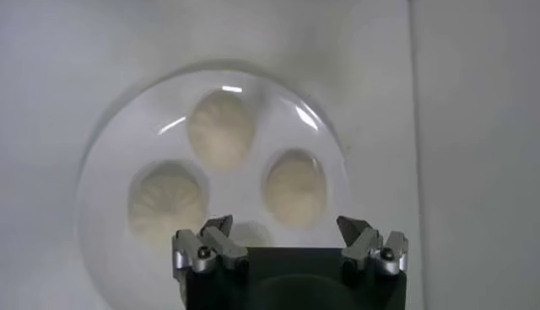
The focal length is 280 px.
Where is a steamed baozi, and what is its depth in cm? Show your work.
Position in the image: (220, 131)
Edges: (196, 155), (248, 106)
Span in pixels = sqrt((248 - 196)^2 + (155 - 106)^2) = 71 px
Real span ≈ 8.6 cm
Distance from the camera = focal length * real span / span in pixels = 280 * 8.6 / 71 = 33.9 cm
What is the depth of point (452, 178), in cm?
38.3
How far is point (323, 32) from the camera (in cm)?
37.1
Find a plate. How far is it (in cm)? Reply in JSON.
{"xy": [110, 143], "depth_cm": 29.4}
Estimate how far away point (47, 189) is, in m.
0.291
